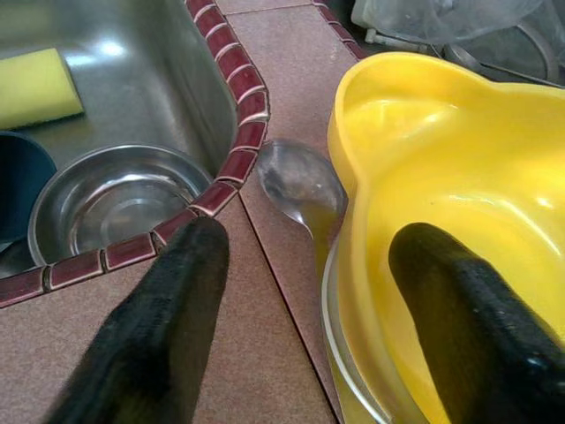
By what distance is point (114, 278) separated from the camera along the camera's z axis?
0.136m

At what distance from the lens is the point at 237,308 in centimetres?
13.6

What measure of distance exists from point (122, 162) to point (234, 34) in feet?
0.549

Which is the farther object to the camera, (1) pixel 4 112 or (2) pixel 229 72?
(1) pixel 4 112

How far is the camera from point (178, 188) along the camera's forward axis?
1.042 feet

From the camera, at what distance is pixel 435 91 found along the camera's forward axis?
11.9cm

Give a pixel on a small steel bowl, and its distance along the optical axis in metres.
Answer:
[110,202], 0.308 metres

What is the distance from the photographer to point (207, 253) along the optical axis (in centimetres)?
8.7

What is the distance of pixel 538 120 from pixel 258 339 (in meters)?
0.125

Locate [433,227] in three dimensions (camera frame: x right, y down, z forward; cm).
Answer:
(4.1, 0.5, 9.9)

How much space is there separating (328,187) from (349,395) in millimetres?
87

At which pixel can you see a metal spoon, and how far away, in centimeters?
(300, 181), 16.7 centimeters

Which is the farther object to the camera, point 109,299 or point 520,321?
point 109,299

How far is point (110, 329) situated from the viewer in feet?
0.201

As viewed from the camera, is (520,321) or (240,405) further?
(240,405)

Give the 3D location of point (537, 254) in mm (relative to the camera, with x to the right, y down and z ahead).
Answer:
(101, 18, 142)

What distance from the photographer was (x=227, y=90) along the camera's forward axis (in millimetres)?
209

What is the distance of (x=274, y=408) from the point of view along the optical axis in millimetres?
122

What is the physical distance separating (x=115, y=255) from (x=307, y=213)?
82mm
